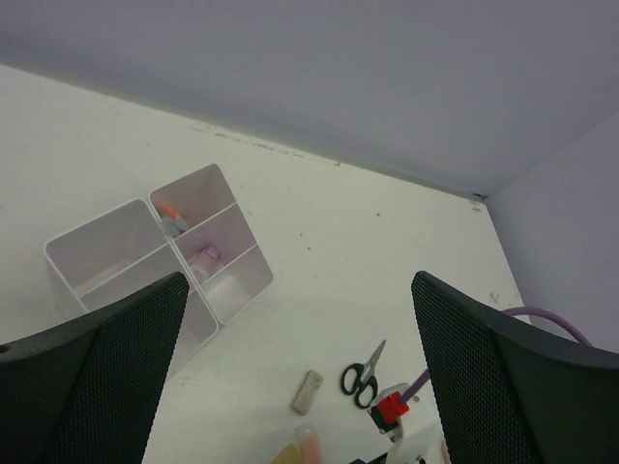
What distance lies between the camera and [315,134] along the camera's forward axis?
72.6 cm

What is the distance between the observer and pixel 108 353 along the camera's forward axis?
0.305 ft

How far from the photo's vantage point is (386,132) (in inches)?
29.18

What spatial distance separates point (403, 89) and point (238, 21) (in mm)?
294

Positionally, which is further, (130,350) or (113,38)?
(113,38)

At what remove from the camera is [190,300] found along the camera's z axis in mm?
402

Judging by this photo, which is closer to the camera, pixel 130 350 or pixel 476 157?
pixel 130 350

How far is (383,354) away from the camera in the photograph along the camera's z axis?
577 millimetres

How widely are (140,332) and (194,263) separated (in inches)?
15.05

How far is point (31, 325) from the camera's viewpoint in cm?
38.0

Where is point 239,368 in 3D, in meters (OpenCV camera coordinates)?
(-0.094, 0.165, 0.462)

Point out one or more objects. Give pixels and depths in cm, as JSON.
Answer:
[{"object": "bins", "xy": [96, 253], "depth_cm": 37.1}]

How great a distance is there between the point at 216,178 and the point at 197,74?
0.805 feet

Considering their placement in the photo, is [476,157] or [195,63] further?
[476,157]

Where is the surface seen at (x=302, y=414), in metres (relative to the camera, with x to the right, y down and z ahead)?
(-0.017, 0.225, 0.470)

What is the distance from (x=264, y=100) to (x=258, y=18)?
0.469 feet

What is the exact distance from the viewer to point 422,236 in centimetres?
76.3

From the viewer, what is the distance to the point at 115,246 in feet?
1.277
